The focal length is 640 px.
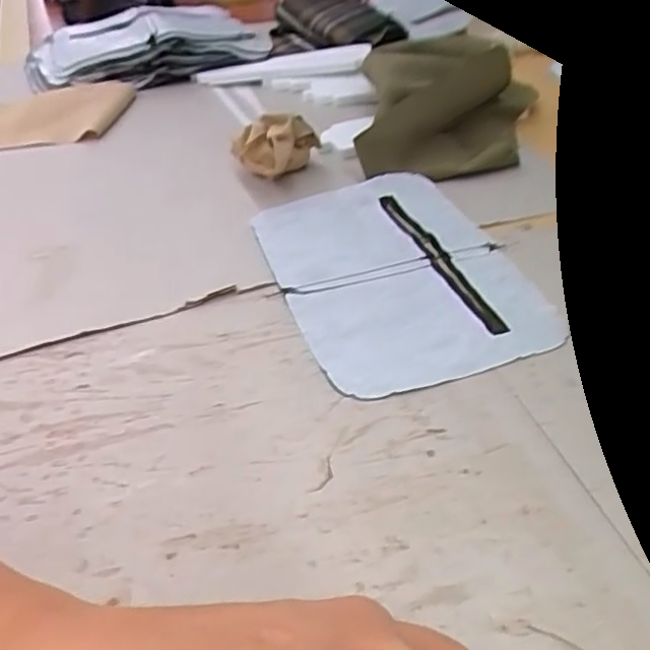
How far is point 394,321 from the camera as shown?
0.34 metres

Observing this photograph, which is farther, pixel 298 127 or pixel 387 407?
pixel 298 127

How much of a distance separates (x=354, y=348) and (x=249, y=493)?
0.10 m

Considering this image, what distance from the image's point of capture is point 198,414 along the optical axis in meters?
0.29

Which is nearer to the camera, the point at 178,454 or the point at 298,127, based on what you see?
the point at 178,454

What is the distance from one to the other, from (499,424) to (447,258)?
129 mm

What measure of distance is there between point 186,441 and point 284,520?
0.06m

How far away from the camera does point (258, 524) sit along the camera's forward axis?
0.24 meters

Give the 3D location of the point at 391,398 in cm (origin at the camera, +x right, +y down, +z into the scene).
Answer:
(3.1, 3.4, 29.3)

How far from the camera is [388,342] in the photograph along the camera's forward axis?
0.33 metres

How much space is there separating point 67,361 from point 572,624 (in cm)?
25.2

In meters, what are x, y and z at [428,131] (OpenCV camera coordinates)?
(0.076, -0.143, 0.472)

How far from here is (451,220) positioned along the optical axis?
1.359 ft

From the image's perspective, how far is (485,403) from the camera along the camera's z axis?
0.29 meters

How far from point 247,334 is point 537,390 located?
14.7 centimetres

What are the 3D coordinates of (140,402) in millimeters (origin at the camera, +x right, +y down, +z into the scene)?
(-86, 36, 297)

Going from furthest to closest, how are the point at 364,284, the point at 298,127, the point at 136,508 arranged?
the point at 298,127 → the point at 364,284 → the point at 136,508

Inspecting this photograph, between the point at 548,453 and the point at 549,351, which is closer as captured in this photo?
the point at 548,453

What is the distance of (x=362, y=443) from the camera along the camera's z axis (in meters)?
0.28

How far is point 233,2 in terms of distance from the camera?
0.92 meters

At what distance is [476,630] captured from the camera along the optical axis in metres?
0.21

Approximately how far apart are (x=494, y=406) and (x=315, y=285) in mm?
127

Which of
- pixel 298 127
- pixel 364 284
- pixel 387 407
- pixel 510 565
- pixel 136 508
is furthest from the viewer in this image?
pixel 298 127
